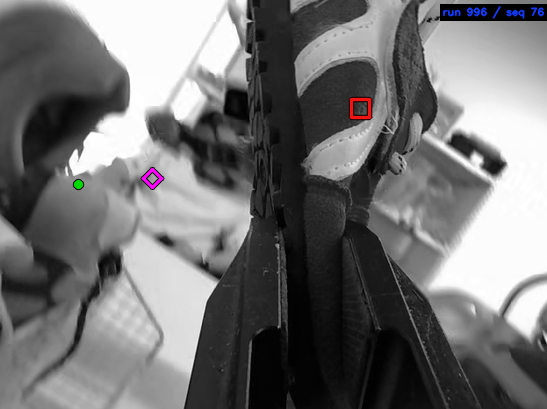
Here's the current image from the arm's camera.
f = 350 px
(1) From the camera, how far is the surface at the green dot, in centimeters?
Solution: 20.0cm
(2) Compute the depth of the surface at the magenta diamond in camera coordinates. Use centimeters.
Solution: 115.9cm
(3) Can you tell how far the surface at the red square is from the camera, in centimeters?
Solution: 9.0cm
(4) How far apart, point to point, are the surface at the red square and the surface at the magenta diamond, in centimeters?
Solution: 115.3cm
